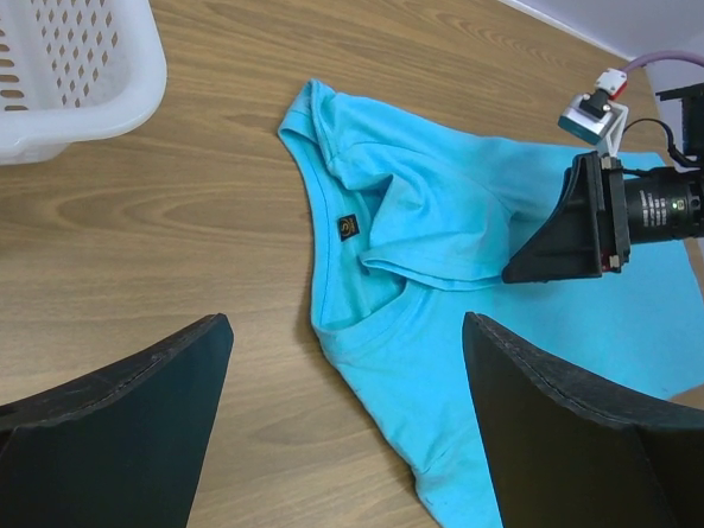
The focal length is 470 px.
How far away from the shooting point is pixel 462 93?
49.2 cm

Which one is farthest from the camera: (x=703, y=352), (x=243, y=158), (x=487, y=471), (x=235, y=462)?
(x=703, y=352)

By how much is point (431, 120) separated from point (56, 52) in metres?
0.311

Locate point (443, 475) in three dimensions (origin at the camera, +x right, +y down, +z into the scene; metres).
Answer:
(0.068, 0.158, 0.341)

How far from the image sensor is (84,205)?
0.897 feet

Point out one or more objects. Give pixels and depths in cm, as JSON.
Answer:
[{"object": "small dark neck label", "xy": [348, 227], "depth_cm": 35.5}, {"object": "shirt", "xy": [456, 220], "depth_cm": 42.0}]

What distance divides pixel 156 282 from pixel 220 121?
0.416 feet

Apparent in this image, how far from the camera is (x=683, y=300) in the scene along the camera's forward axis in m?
0.628

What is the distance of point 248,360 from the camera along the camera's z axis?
29.8 cm

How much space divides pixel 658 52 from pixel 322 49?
0.623 metres

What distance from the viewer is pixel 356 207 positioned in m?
0.368

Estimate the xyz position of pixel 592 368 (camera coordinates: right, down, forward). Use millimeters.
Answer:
(255, 110, 479)

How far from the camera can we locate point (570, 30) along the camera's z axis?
668mm

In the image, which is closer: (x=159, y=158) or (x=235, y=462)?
(x=235, y=462)

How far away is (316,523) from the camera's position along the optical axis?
29.1cm

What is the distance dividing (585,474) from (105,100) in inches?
9.51

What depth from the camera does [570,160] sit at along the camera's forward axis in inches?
21.92

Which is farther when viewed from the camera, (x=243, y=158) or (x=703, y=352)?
(x=703, y=352)
